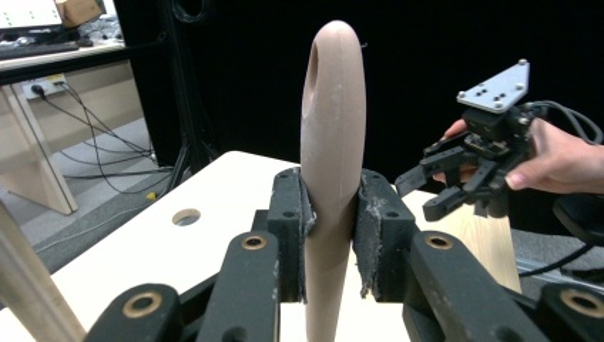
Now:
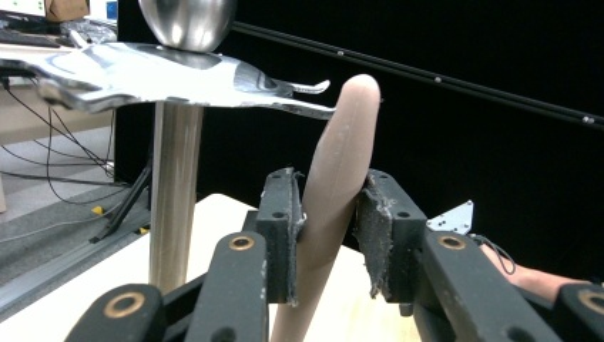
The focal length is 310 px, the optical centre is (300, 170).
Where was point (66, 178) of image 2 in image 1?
[120, 173]
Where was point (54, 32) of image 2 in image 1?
[75, 37]
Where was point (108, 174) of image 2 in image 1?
[155, 162]
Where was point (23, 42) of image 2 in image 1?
[46, 51]
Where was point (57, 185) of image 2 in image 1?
[115, 180]
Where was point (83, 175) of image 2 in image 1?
[134, 168]
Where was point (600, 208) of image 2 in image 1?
out of view
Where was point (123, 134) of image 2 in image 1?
[153, 119]
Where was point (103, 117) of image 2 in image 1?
[135, 109]
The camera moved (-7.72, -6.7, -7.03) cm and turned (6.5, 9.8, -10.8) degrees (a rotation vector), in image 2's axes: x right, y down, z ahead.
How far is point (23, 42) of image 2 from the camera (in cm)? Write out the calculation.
Match in image 1: (46, 51)
Lens distortion: small
With the camera's turn undone = (46, 51) rotated by (-6.5, -9.8, 10.8) degrees = (-12, 19)
Shift in x = -12 - 23 = -35 px
Pixels from centre = -12 - 300 = -312 px
Depth = (focal length * move right - pixels from centre * move ahead) / shift = (310 * (-7.72) - (-312) * (-7.03)) / (-35) = (-2393.2 - 2193.36) / (-35) = -4586.56 / (-35) = 131.0 cm
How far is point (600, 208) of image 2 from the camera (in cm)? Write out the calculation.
Match in image 1: out of view, so can't triangulate
Depth by eye ~ 97.3 cm
